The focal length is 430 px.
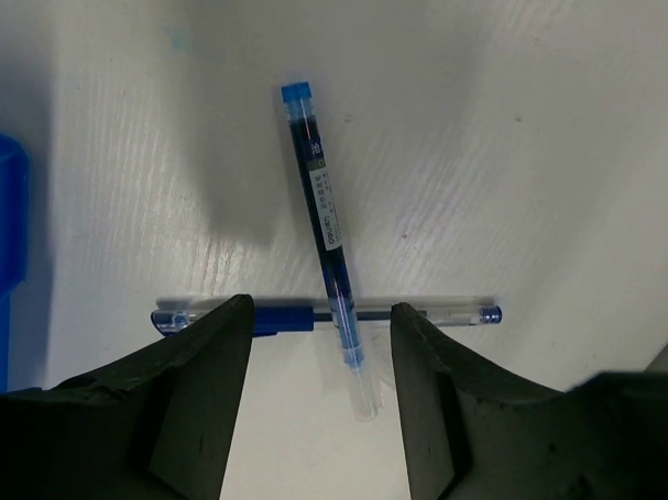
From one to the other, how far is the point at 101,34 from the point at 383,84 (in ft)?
0.29

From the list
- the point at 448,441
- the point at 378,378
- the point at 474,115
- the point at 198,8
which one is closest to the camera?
the point at 448,441

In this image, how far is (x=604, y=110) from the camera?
6.22 inches

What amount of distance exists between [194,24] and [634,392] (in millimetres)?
144

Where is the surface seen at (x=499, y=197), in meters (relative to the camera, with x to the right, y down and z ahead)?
(0.065, -0.021, 0.170)

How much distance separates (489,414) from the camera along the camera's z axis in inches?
2.09

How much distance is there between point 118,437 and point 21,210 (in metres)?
0.12

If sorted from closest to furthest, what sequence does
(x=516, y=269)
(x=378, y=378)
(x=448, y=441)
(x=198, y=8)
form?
(x=448, y=441) → (x=198, y=8) → (x=516, y=269) → (x=378, y=378)

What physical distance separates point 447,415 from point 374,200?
0.11m

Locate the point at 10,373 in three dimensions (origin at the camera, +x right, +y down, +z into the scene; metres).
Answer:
(-0.141, 0.054, 0.186)

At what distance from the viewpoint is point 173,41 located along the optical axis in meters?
0.13

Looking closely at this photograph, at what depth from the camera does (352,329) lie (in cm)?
18.2

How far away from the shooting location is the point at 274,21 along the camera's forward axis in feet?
0.44

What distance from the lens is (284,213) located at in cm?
16.4

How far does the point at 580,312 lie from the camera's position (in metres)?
0.20

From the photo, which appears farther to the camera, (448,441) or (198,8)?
(198,8)

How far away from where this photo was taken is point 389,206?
16.7 cm

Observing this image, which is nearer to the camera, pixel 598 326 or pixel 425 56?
pixel 425 56

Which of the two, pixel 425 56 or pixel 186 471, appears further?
pixel 425 56

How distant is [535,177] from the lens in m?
0.17

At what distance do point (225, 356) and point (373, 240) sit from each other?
0.08 meters

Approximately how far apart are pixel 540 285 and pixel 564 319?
2.7 centimetres

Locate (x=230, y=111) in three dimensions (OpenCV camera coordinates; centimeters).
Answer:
(-3.5, -4.6, 14.5)
